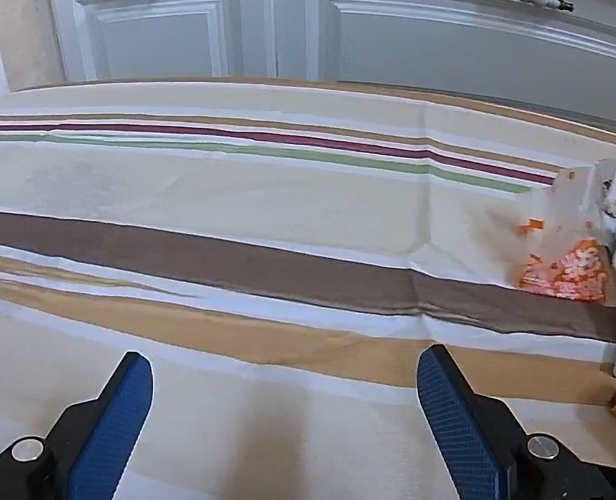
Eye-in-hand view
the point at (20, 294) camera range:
7.5 inches.
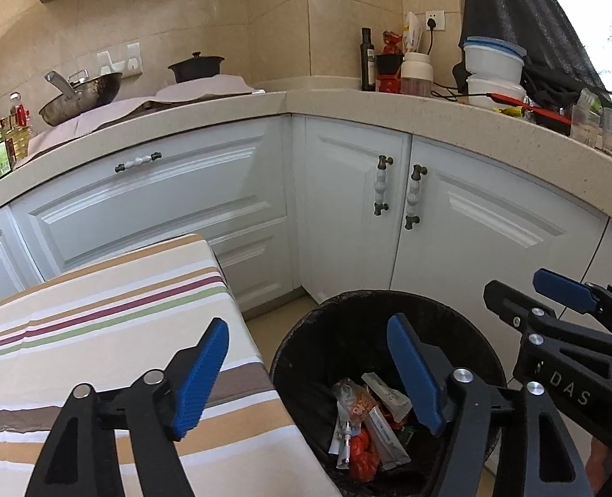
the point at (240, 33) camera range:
35.9 inches.
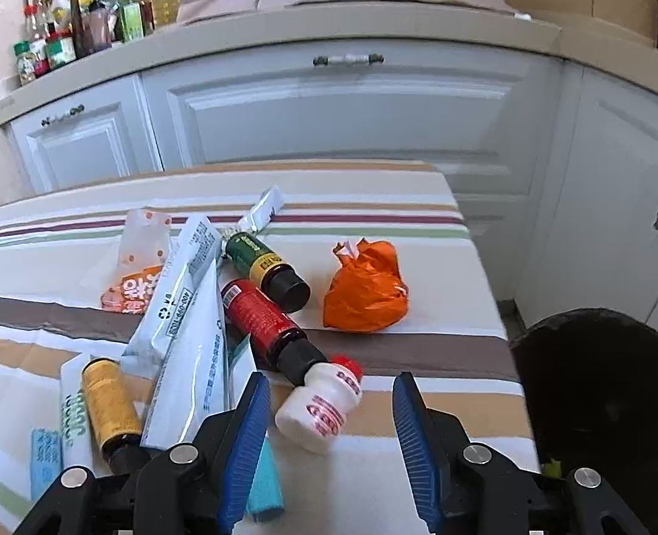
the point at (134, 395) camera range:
6.6 inches.
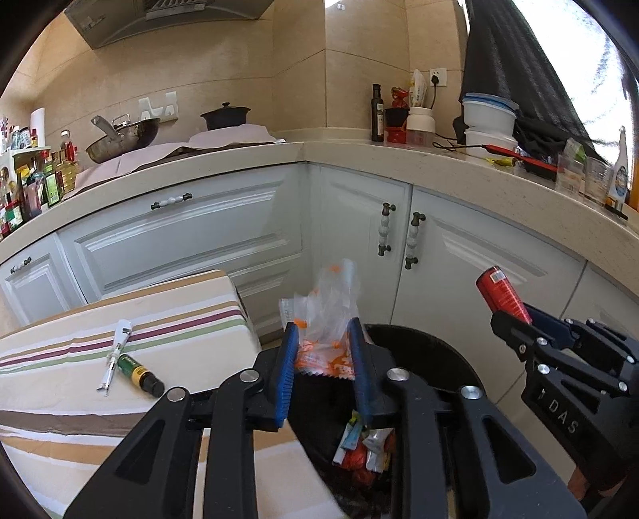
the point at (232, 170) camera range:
23.2 inches.
